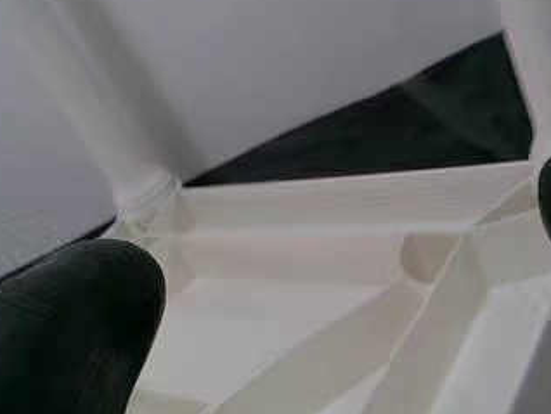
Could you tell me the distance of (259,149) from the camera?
521 mm

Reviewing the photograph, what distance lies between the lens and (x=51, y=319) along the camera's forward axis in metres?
0.076

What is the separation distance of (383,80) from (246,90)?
10.5cm

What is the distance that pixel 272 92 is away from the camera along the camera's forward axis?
1.763 ft

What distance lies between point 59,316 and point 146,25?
1.533 feet

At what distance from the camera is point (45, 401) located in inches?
2.75

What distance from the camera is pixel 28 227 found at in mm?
596

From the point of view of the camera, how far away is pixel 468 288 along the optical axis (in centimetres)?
25.1

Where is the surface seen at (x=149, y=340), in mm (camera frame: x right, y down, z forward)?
(-17, 18, 98)

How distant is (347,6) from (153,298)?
1.439ft

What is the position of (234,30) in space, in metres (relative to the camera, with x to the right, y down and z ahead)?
(-0.030, -0.131, 0.515)

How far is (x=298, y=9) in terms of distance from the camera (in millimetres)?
504

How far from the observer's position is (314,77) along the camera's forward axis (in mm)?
529

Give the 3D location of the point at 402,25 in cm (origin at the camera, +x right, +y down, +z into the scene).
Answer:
(9.4, -13.4, 51.0)

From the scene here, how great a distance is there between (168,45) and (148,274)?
447 mm

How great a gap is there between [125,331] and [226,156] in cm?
46.8

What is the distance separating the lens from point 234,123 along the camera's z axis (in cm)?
54.7
